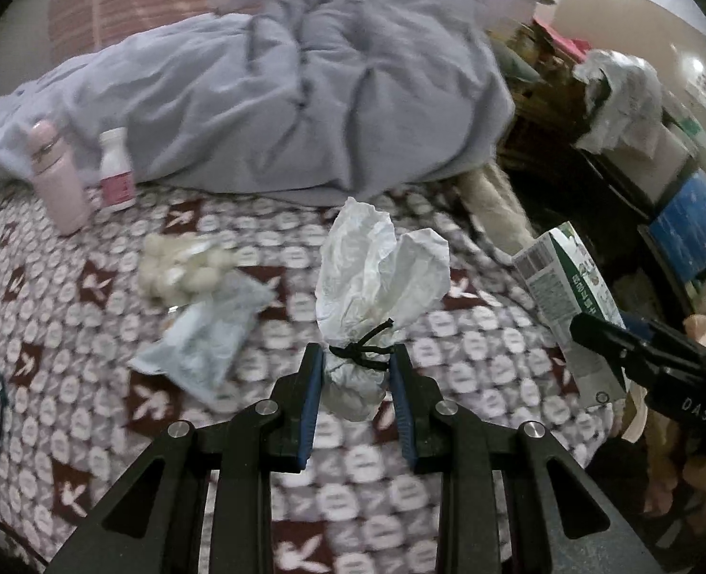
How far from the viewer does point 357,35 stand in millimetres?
252

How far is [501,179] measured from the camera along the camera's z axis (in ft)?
1.09

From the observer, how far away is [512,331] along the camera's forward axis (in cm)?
26.2

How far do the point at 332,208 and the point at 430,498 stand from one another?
0.989 feet

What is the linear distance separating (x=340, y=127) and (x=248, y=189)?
0.424ft

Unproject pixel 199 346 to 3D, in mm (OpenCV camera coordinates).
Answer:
(-113, 44, 193)

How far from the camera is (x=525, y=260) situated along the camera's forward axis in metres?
0.15

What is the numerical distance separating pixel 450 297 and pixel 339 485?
201mm

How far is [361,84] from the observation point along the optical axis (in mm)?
264

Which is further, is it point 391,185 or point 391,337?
point 391,185

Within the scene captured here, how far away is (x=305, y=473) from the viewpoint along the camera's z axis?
0.17 metres

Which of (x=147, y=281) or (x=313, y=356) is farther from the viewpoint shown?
(x=147, y=281)

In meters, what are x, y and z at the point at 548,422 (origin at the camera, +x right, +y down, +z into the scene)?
(0.177, 0.123, 0.202)

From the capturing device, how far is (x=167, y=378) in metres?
0.20

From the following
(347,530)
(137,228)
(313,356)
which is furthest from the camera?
(137,228)

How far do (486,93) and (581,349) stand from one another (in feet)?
0.97

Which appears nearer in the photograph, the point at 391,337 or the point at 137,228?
the point at 391,337

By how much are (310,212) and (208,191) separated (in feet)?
0.45

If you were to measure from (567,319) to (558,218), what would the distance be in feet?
4.81

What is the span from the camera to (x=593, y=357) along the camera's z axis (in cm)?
12.6

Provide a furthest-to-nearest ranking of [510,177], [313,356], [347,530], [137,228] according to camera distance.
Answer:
1. [510,177]
2. [137,228]
3. [347,530]
4. [313,356]

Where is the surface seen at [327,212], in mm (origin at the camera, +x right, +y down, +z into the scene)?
(-29, -85, 325)

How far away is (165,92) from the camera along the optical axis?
0.766 feet
